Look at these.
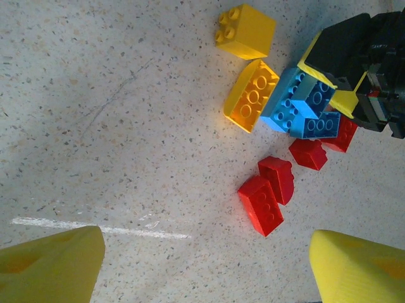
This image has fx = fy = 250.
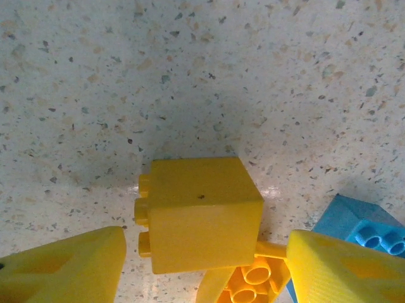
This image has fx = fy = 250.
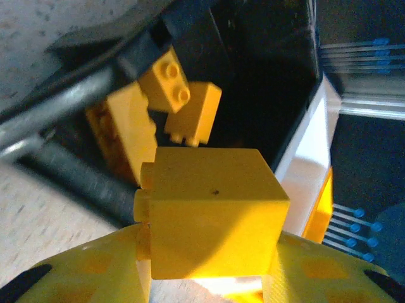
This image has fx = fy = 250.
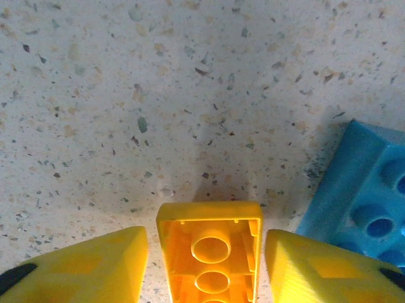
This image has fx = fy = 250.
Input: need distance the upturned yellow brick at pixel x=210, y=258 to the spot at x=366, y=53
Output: 8.0cm
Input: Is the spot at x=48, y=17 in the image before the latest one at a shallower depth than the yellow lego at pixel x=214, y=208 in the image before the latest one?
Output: No
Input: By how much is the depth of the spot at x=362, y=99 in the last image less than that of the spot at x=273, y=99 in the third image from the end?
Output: 2.1cm
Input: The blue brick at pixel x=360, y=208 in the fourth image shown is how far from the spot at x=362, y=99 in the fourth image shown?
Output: 3.5cm
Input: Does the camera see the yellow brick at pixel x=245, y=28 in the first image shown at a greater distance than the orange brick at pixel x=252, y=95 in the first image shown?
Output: No
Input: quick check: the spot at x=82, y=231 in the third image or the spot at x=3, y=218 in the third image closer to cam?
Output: The spot at x=3, y=218 in the third image
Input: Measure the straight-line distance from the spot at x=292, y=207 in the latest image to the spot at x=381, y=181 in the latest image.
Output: 3.5cm
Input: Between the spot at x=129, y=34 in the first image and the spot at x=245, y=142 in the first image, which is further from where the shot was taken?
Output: The spot at x=245, y=142 in the first image
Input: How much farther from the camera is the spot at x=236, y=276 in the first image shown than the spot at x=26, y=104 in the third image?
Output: 23.8cm
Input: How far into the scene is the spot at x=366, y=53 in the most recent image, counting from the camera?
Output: 7.2cm
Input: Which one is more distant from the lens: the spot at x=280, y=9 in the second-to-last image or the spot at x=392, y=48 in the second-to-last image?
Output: The spot at x=392, y=48 in the second-to-last image
